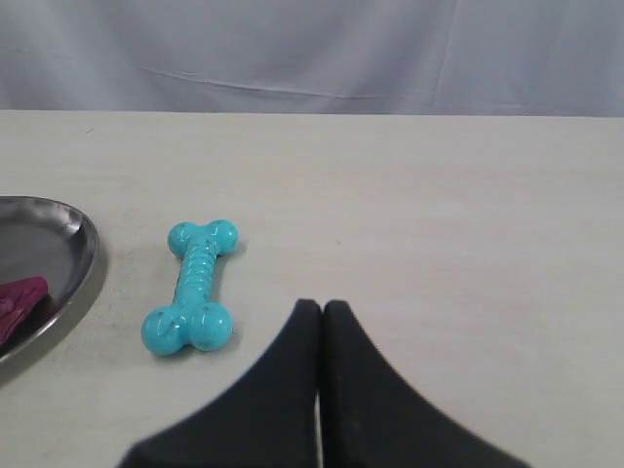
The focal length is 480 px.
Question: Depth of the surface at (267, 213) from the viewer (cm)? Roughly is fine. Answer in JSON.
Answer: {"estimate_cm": 48}

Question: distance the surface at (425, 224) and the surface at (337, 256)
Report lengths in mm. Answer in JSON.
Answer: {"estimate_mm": 97}

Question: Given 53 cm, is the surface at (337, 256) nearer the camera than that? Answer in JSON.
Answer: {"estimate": true}

